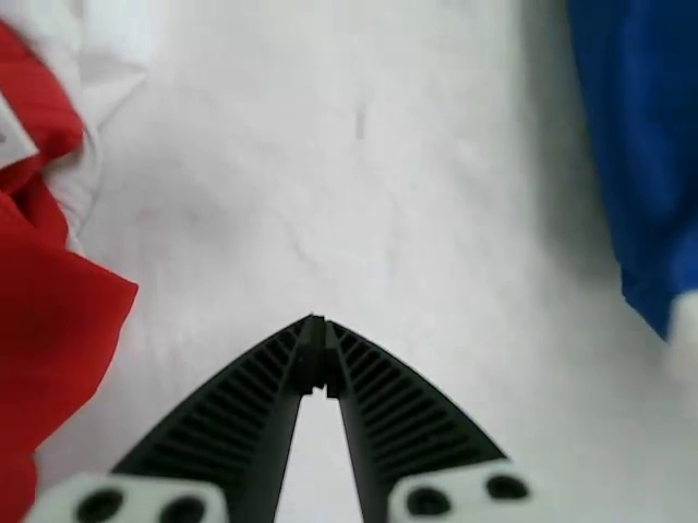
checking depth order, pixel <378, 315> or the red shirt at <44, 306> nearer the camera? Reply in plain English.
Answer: That's the red shirt at <44, 306>.
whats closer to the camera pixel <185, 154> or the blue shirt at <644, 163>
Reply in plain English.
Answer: the blue shirt at <644, 163>
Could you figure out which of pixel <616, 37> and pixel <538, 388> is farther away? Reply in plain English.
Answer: Pixel <538, 388> sits farther back.
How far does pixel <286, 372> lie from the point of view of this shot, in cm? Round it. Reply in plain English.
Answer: It's about 11 cm away.
